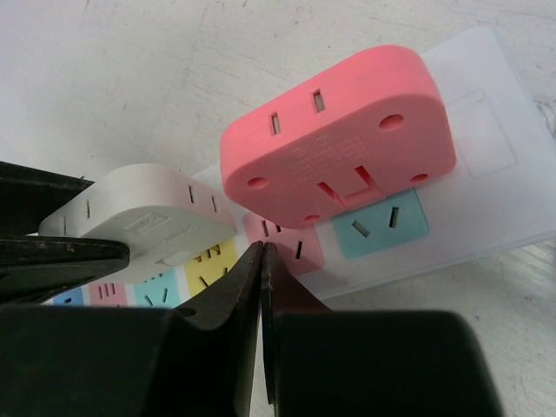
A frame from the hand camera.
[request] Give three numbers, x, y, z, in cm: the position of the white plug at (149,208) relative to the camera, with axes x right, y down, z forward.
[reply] (-4.0, -0.2, 10.5)
